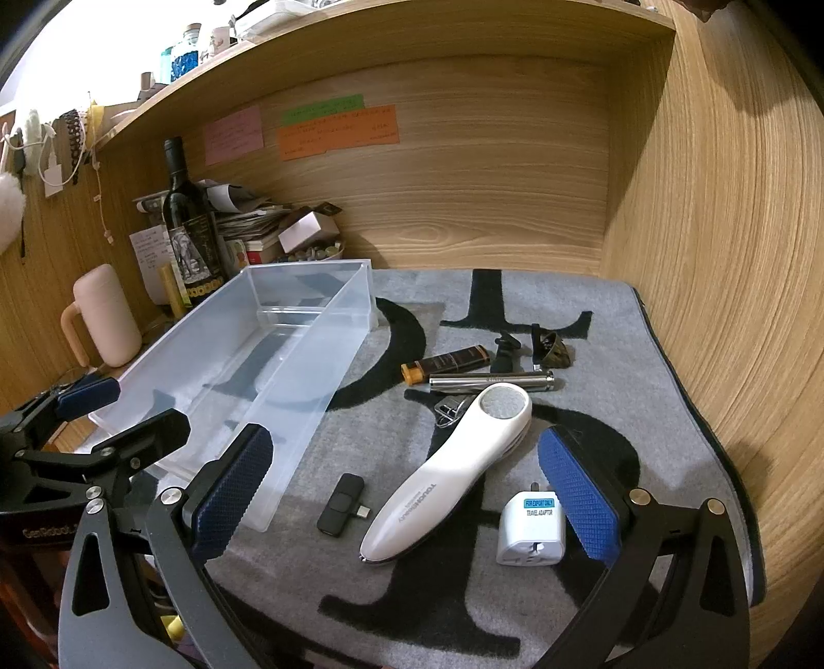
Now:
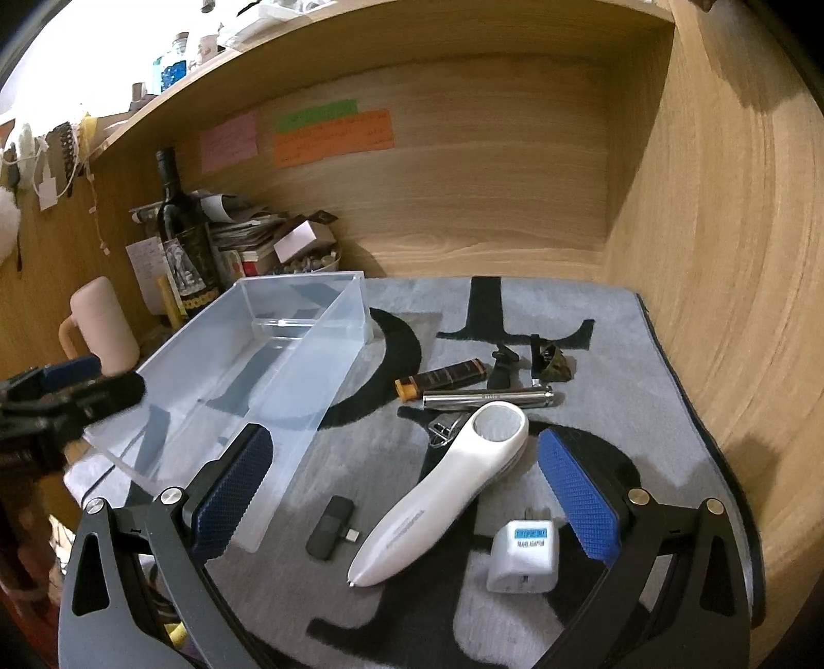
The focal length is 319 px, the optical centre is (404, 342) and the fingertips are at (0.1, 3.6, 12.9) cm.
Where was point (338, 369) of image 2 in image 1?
[344, 355]
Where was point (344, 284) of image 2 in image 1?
[349, 274]
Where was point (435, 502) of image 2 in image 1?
[442, 480]
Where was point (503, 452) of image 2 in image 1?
[508, 430]
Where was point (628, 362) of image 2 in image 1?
[627, 352]
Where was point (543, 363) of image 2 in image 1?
[543, 350]
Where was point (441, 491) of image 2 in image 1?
[448, 470]
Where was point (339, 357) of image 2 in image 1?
[344, 344]
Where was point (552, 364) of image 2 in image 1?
[553, 351]
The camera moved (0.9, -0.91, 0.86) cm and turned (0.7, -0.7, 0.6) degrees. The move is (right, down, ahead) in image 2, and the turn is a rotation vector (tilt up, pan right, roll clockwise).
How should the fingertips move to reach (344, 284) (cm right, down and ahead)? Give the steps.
In image 1: (349, 274)
Lens distortion: too large to triangulate
Depth ≈ 30.5 cm
Right of the camera ≈ -5.8 cm
Down from the camera ≈ -5.7 cm
Offset = (right, down, depth) - fingertips = (-5.8, -5.7, 30.5) - (0.1, 3.6, 12.9) = (-5.9, -9.3, 17.6) cm
Between the fingers? no
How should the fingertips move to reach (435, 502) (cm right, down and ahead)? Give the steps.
In image 1: (442, 480)
Lens distortion: too large to triangulate
Depth ≈ 15.5 cm
Right of the camera ≈ 1.7 cm
Down from the camera ≈ 8.6 cm
Offset = (right, down, depth) - fingertips = (1.7, 8.6, 15.5) - (0.1, 3.6, 12.9) = (1.6, 5.0, 2.6) cm
Between the fingers? no
